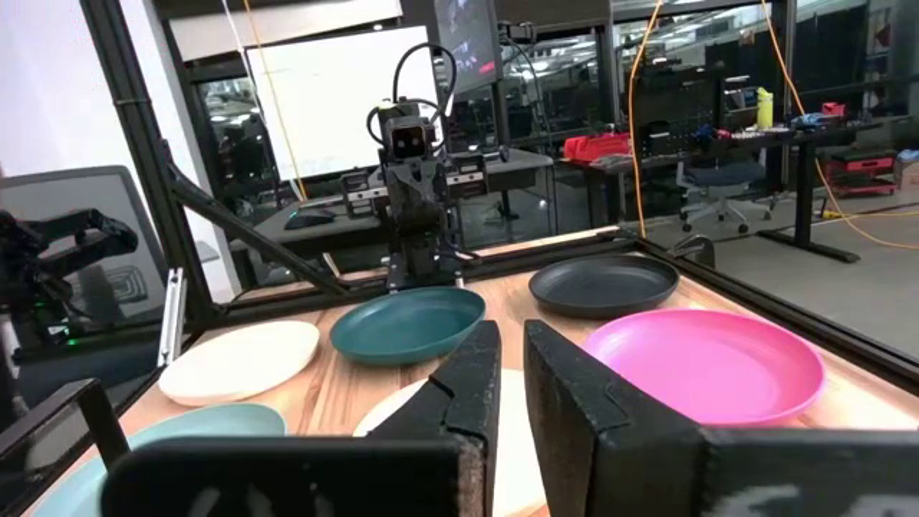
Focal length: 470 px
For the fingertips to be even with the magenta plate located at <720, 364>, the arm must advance 28.4 centimeters.
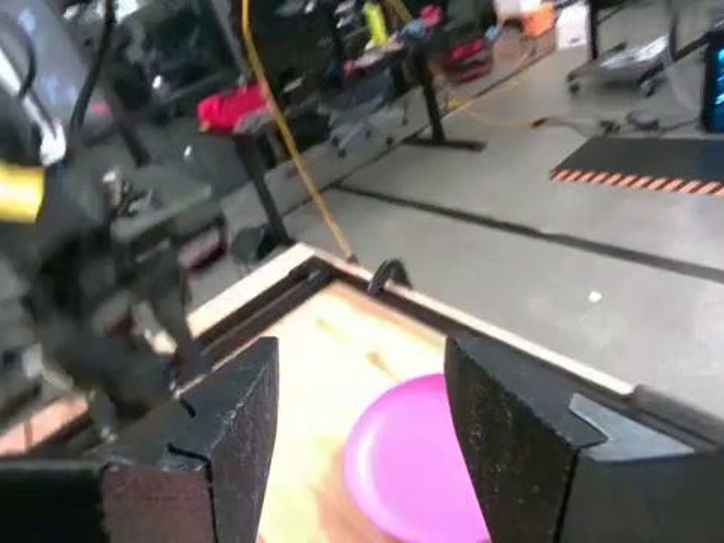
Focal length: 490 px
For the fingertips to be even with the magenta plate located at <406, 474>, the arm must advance 29.4 centimeters.
